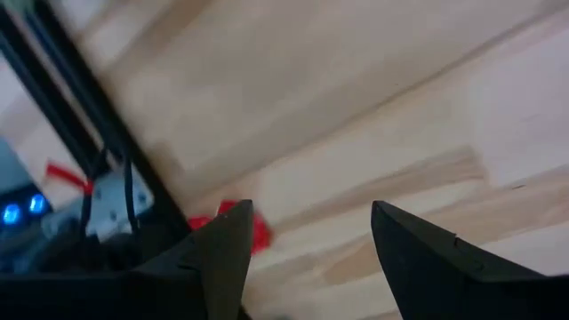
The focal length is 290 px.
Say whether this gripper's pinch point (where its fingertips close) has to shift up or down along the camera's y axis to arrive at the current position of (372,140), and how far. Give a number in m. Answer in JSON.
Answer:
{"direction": "up", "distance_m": 0.038}

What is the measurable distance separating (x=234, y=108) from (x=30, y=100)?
26.2 cm

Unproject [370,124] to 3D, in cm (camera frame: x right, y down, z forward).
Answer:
(6.7, -3.1, 23.3)

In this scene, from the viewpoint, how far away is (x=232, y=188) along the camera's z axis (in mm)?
290

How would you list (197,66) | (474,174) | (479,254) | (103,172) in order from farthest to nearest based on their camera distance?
1. (103,172)
2. (197,66)
3. (474,174)
4. (479,254)

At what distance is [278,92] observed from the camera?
0.811 feet

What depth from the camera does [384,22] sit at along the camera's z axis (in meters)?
0.209

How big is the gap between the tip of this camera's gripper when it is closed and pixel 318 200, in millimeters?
159

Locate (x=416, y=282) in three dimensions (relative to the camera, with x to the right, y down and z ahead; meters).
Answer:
(0.035, 0.032, 0.076)

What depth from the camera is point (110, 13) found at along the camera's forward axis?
0.271m

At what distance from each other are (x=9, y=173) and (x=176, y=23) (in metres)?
0.337

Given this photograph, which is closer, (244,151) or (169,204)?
(244,151)

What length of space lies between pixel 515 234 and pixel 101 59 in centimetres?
40.8

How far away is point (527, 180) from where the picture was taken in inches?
8.35

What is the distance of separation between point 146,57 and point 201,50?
0.201 feet

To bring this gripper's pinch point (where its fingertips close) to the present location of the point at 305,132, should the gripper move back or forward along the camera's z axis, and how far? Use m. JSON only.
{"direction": "forward", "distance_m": 0.141}

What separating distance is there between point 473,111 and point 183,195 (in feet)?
0.913

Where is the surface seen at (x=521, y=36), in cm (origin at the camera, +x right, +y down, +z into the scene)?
(15.5, -8.3, 18.8)

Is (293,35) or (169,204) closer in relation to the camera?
(293,35)

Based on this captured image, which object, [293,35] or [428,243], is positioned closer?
[428,243]

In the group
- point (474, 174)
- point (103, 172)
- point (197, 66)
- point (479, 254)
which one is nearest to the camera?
point (479, 254)

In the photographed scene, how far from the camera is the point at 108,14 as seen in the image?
0.271 m

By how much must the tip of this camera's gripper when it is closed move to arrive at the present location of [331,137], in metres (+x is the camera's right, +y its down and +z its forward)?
(0.027, -0.041, 0.136)

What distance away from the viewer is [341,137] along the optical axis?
243 millimetres

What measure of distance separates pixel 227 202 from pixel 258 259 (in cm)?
7.1

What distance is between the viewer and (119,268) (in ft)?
0.828

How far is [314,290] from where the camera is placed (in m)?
0.299
